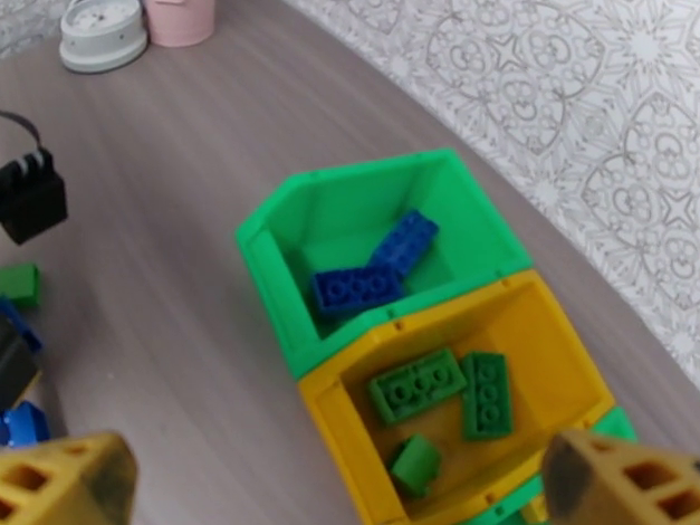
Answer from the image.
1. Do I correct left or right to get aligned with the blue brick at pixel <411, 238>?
right
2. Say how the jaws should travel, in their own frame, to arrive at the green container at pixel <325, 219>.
left: 1.6 centimetres, then down: 6.9 centimetres, then forward: 27.1 centimetres
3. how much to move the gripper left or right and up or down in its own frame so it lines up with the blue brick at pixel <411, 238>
right: 5.4 centimetres, then down: 9.1 centimetres
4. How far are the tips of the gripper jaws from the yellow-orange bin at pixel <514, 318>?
27.3 centimetres
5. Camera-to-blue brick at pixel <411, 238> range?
38.2 centimetres
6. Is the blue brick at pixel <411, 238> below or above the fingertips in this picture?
above
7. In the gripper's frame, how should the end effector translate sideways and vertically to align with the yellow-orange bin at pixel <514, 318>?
right: 12.7 centimetres, then down: 12.2 centimetres
